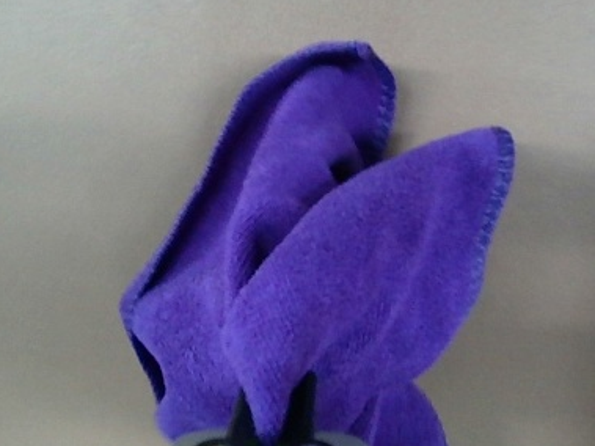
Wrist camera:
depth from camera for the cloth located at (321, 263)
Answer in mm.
about 177 mm

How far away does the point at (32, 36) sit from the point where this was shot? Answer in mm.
about 245 mm

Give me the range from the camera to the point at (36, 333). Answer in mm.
about 278 mm

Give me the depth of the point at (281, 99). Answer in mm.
about 240 mm

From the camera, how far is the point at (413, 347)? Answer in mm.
about 191 mm

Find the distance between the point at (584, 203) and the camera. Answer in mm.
about 247 mm

